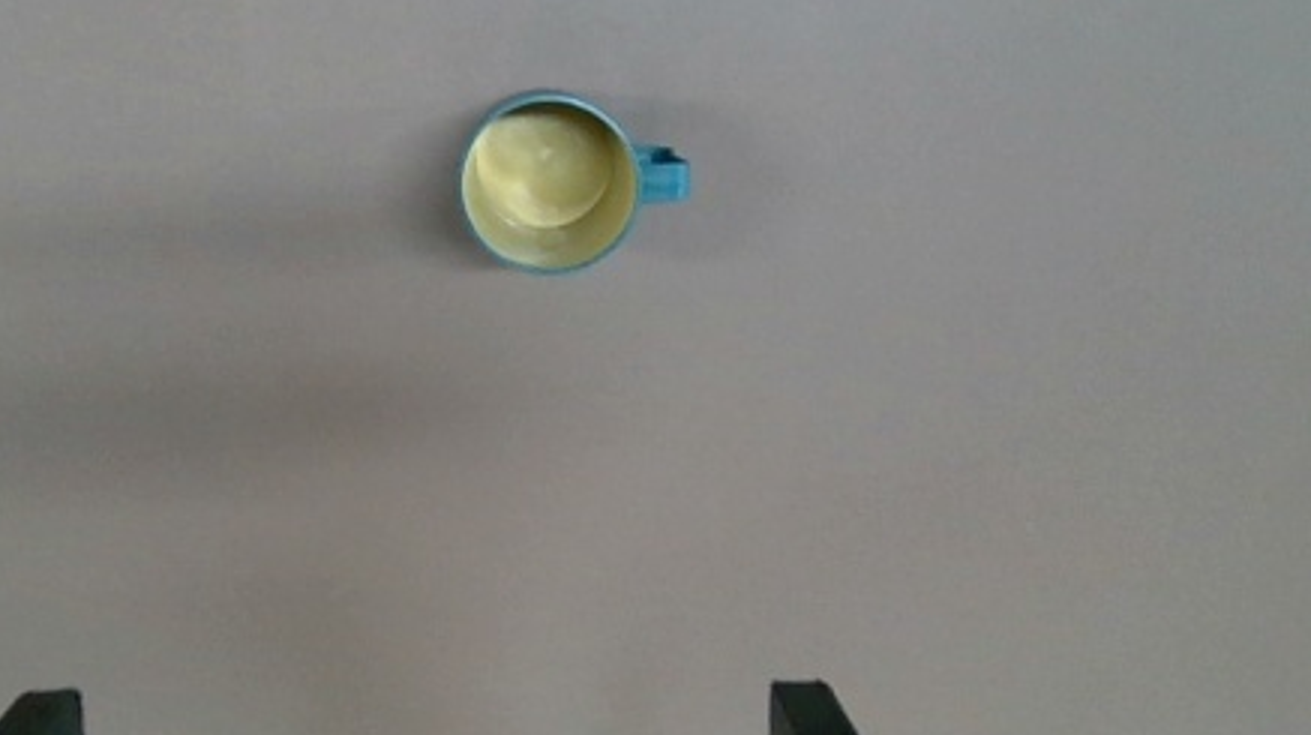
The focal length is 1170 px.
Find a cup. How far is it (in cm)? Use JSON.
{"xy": [553, 181], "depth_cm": 60.6}
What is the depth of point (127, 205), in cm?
62.2
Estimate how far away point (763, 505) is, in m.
0.654
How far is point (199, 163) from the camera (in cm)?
61.6
